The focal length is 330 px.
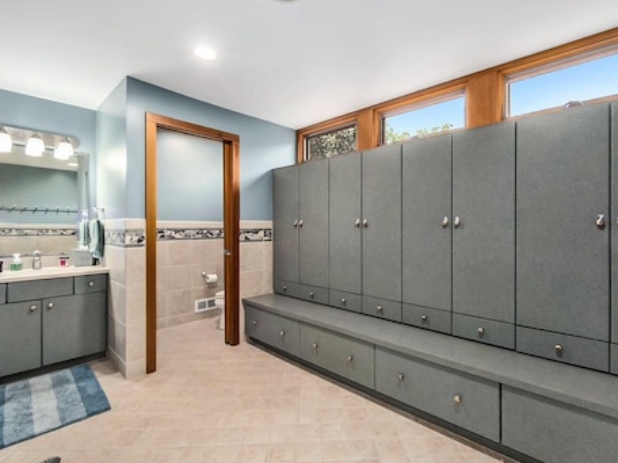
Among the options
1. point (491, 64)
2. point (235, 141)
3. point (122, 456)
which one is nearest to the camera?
point (122, 456)

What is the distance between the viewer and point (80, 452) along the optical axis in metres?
1.88

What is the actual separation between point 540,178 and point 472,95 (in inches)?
38.2

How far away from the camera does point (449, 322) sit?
2230 mm

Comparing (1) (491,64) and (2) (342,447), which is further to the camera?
(1) (491,64)

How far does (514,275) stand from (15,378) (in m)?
3.82

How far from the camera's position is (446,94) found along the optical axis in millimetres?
2675

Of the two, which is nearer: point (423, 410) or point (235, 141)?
point (423, 410)

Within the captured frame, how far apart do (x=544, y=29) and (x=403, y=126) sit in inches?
49.7

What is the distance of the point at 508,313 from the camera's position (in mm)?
1941

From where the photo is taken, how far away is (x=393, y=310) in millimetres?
2571

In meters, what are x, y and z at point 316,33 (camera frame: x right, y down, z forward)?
(0.06, -1.24, 2.04)

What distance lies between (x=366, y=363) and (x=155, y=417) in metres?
1.47

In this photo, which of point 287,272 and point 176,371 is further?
point 287,272

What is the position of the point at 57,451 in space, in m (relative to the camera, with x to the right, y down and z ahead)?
(-1.40, 1.24, 1.90)

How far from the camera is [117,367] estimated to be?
2.94 metres

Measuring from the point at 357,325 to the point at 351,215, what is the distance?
945 millimetres

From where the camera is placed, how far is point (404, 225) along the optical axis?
98.2 inches

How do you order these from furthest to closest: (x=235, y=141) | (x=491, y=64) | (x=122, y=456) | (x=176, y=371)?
(x=235, y=141) → (x=176, y=371) → (x=491, y=64) → (x=122, y=456)

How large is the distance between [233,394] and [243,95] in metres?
2.53

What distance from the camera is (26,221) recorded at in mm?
3253

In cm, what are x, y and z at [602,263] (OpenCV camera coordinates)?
(154, 17, 161)

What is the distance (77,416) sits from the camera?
7.32ft
